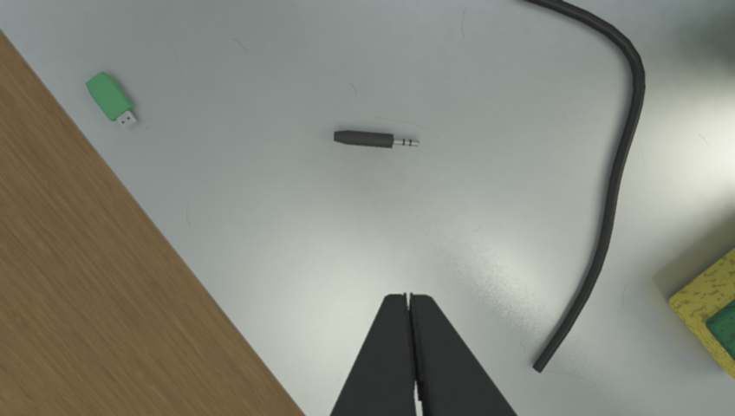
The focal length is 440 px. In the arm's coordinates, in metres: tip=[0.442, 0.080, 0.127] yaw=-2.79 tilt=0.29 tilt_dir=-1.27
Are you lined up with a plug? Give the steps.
Plug: at (371, 139)
Spot straight below the gripper: (382, 200)
Gap right in the image ≈ -0.007 m
Gap up in the image ≈ 0.033 m
Image right, in the arm's axes = (cos(yaw), sin(yaw)) = (cos(-2.79), sin(-2.79)) = (-0.939, -0.344)
Image up, in the arm's axes = (-sin(yaw), cos(yaw)) = (0.344, -0.939)
Move = gap right × image right + gap up × image up = -0.007 × (-0.939, -0.344) + 0.033 × (0.344, -0.939) = (0.018, -0.029) m
Target = tip + move = (0.442, 0.080) + (0.018, -0.029) = (0.460, 0.051) m
Distance to move = √(0.018² + (-0.029)²) = 0.034 m
Lined up (within 0.02 m)? 0.034 ≥ 0.02, so no
